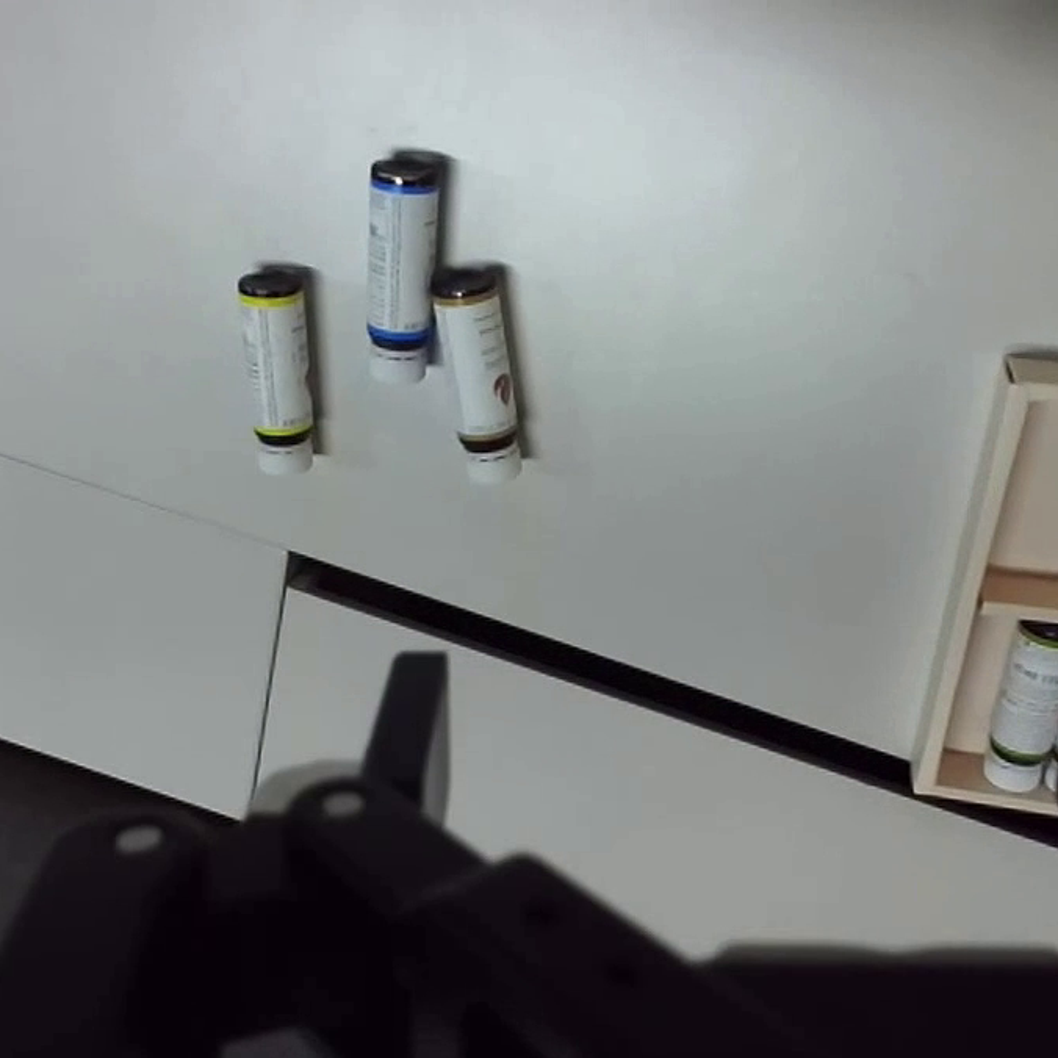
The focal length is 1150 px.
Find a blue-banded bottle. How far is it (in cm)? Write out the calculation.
Position in the image: (399, 259)
Edges: (393, 360), (409, 149)
Span in the image = sqrt((409 - 393)^2 + (360 - 149)^2) = 212 px
Real span: about 7.4 cm
Depth = focal length * real span / span in the image = 1150 * 7.4 / 212 = 40.1 cm
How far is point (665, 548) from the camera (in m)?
0.47
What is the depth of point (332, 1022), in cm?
11.5
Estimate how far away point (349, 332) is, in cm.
44.7
